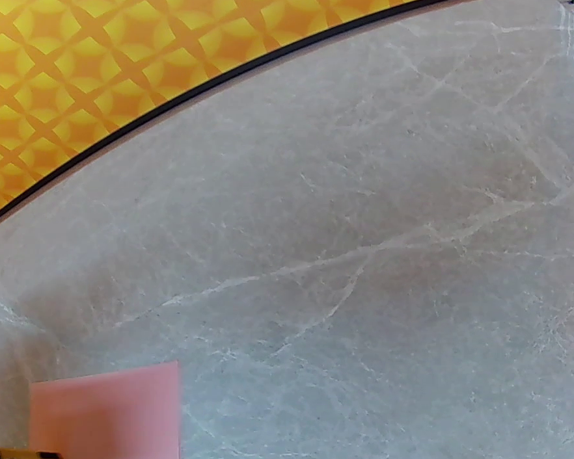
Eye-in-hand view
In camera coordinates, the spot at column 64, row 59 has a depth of 0.419 m.
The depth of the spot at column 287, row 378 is 0.276 m.
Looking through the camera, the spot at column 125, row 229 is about 0.413 m away.
